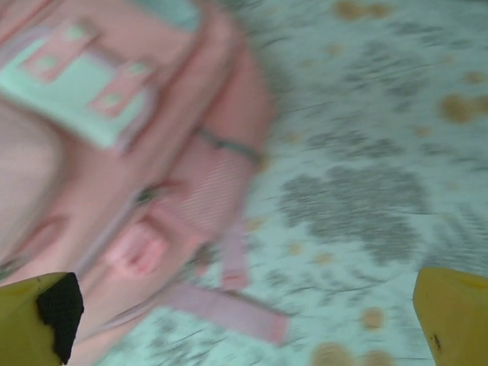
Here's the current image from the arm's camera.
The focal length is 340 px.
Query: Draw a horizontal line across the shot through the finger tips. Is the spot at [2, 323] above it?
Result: no
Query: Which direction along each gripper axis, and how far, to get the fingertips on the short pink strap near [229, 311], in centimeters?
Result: left by 1.2 centimeters, then down by 18.6 centimeters, then forward by 15.0 centimeters
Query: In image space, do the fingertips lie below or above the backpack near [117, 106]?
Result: below
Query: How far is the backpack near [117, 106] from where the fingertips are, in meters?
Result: 0.197 meters
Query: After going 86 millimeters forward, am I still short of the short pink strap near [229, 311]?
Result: yes
